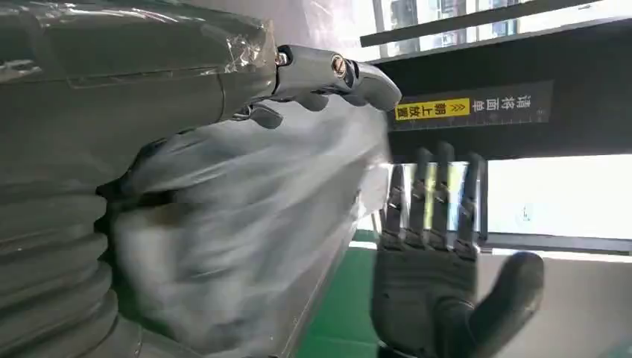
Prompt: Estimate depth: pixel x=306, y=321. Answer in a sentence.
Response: Seen from the camera, pixel x=306, y=321 lies at a depth of 37.1 cm.

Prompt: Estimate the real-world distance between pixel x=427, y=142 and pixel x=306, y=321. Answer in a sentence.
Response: The distance of pixel x=427, y=142 from pixel x=306, y=321 is about 24.1 cm.

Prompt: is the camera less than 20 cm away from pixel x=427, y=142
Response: Nope

